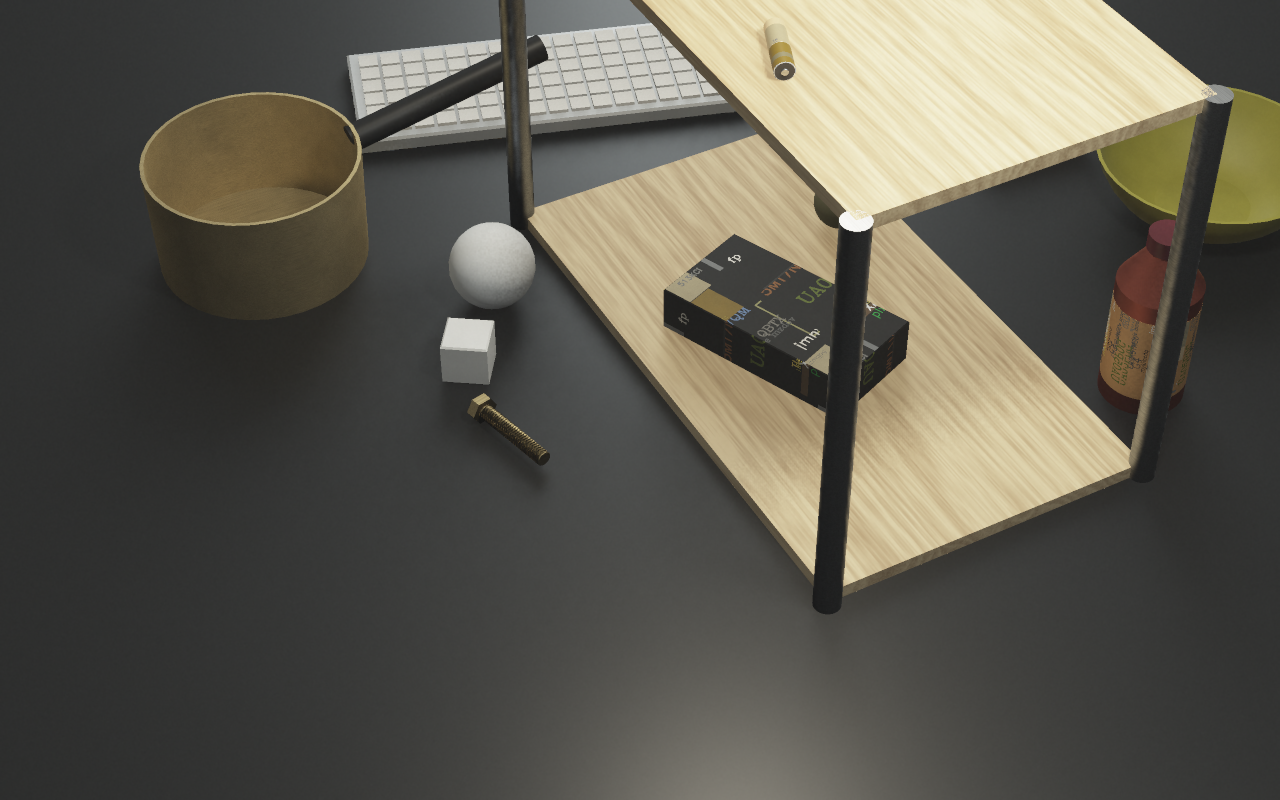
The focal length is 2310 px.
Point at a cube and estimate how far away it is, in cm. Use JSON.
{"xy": [468, 351], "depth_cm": 170.2}
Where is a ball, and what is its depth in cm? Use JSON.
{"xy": [492, 265], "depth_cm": 174.1}
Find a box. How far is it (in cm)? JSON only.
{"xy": [775, 320], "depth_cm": 170.3}
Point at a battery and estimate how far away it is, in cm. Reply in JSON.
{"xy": [779, 49], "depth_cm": 144.0}
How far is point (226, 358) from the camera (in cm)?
174.7
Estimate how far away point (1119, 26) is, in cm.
148.2
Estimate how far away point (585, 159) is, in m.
1.927
